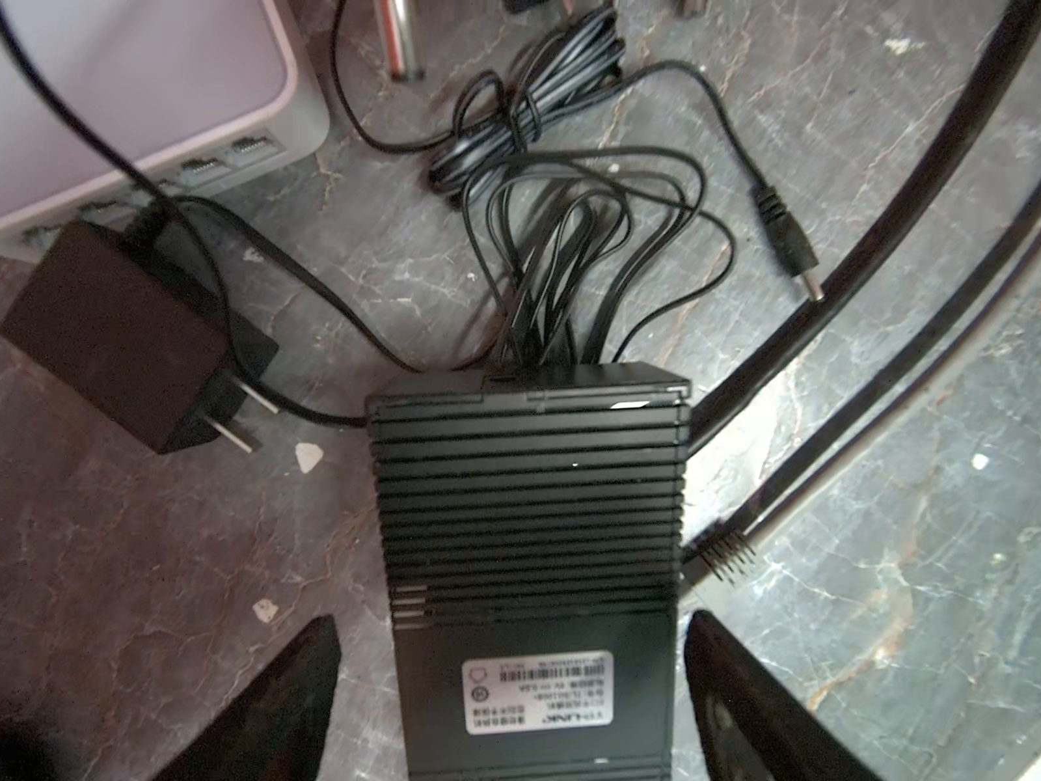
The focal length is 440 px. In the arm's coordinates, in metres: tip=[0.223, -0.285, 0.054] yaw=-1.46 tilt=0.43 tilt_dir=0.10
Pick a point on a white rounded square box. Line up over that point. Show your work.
White rounded square box: pixel (81, 101)
Spot straight below the gripper: (507, 620)
Gap right in the picture ≈ -0.106 m
Gap up in the picture ≈ 0.117 m
Picture right, in the arm's axes = (cos(yaw), sin(yaw)) = (cos(-1.46), sin(-1.46)) = (0.111, -0.994)
Picture up, in the arm's axes = (-sin(yaw), cos(yaw)) = (0.994, 0.111)
Move = gap right × picture right + gap up × picture up = -0.106 × (0.111, -0.994) + 0.117 × (0.994, 0.111) = (0.105, 0.118) m
Target = tip + move = (0.223, -0.285) + (0.105, 0.118) = (0.328, -0.167) m
Length of the move = √(0.105² + 0.118²) = 0.158 m
Lined up before the move (within 0.02 m)? 0.158 ≥ 0.02, so no
